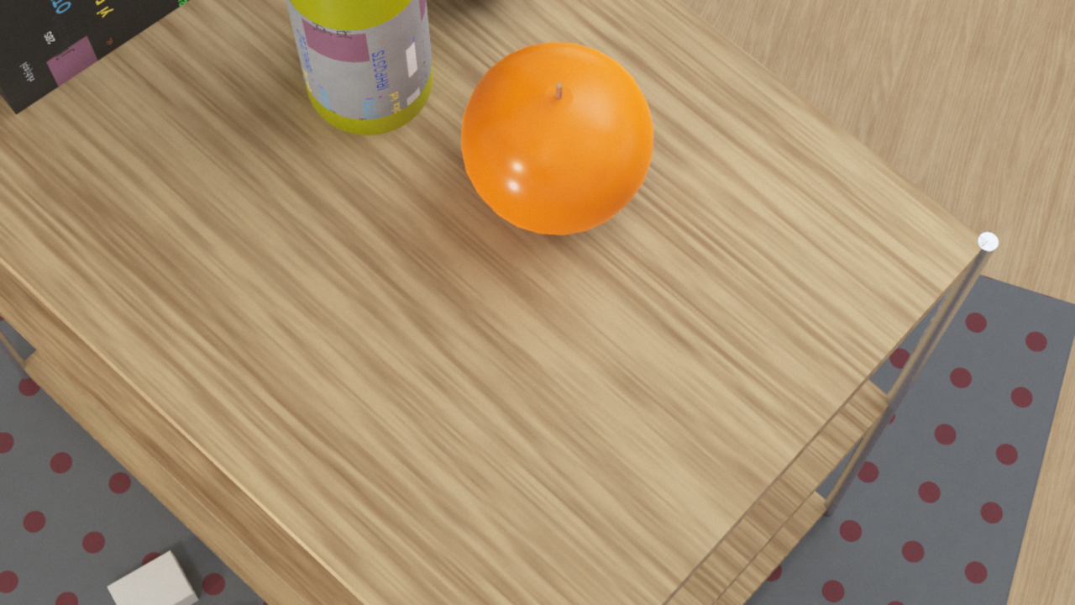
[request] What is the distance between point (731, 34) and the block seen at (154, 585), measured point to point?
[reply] 1.17 metres.
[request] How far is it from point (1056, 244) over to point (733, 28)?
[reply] 0.44 metres.
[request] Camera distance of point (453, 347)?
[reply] 0.77 metres.
